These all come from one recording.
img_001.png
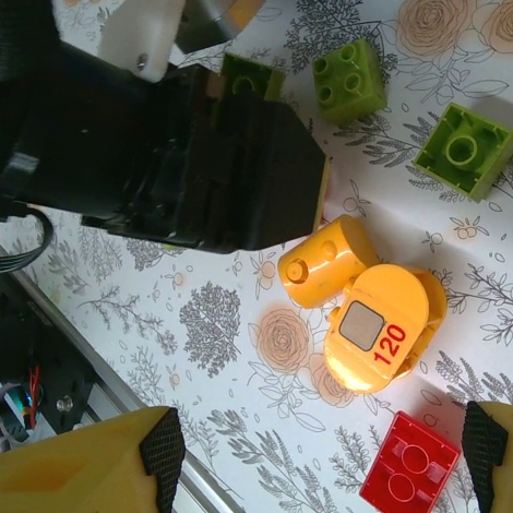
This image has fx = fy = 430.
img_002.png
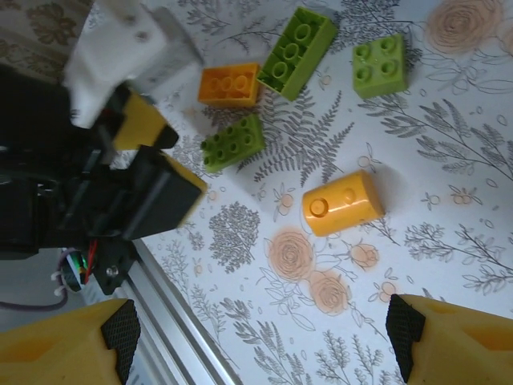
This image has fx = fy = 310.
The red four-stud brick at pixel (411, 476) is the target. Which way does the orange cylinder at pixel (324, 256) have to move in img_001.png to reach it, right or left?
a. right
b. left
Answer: a
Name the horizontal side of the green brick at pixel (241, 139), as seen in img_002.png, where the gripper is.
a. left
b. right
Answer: b
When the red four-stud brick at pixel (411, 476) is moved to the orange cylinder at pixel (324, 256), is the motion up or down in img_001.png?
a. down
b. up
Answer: b
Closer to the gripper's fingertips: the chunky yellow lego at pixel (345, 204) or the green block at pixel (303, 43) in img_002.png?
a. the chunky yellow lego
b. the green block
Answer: a
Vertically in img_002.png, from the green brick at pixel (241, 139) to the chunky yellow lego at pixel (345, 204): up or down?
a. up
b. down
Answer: b
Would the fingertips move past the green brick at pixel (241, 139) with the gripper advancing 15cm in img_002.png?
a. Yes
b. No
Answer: b
